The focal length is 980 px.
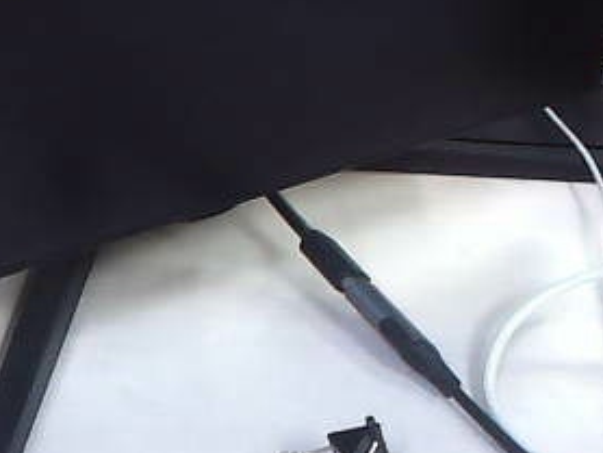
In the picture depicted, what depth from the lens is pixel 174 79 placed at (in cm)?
32.7

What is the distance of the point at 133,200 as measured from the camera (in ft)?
1.13

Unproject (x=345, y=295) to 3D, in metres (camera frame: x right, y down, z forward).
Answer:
(0.017, 0.027, 0.392)

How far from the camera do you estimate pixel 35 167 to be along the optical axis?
0.31 m

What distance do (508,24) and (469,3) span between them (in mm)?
33

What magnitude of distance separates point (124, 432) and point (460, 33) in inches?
8.28

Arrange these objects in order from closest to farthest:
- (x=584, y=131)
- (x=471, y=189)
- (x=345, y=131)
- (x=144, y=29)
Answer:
(x=144, y=29), (x=345, y=131), (x=471, y=189), (x=584, y=131)

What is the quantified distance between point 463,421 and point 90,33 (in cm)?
18.5

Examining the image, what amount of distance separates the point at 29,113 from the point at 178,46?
0.180 ft

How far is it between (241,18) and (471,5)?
0.387 ft

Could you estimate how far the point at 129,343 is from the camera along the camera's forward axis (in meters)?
0.37

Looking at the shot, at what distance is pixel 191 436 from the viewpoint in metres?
0.34

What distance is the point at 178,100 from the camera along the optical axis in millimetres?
333

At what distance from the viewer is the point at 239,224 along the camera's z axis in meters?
0.46

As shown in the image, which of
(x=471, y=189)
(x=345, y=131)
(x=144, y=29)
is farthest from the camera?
(x=471, y=189)

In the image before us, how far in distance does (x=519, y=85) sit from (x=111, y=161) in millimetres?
212

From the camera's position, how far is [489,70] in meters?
0.44

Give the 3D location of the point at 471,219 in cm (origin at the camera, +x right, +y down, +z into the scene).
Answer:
(8.1, -0.3, 47.7)

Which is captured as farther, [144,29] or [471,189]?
[471,189]

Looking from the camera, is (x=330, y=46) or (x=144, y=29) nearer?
(x=144, y=29)

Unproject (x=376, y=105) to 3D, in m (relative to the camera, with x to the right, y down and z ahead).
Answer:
(0.030, -0.050, 0.400)

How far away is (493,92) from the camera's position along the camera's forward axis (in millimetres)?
446

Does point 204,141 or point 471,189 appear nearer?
point 204,141
